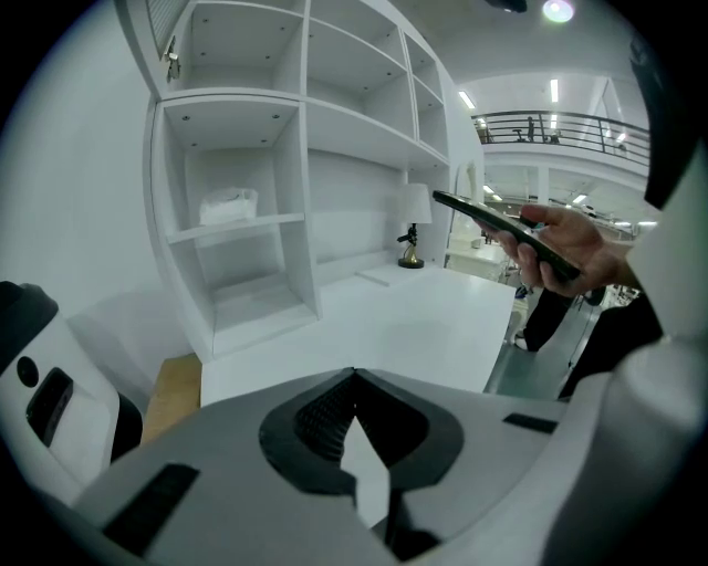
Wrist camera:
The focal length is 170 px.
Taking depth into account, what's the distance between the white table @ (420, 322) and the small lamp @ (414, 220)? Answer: 51.9 centimeters
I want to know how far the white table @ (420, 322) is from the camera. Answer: 41.6 centimeters
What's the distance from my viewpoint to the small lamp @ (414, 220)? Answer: 73.4 centimeters
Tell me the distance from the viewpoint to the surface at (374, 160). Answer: 69.7 centimeters
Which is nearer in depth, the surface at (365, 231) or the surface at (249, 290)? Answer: the surface at (249, 290)
